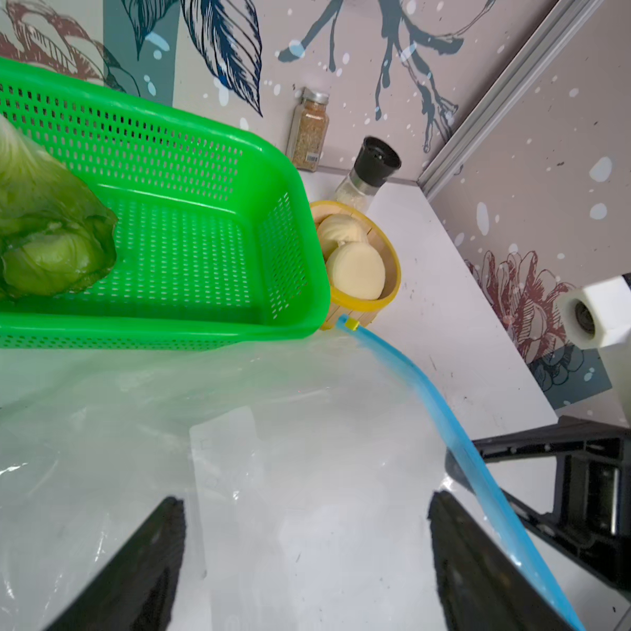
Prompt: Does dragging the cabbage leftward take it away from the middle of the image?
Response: yes

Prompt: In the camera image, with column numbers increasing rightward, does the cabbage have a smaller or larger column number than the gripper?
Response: smaller

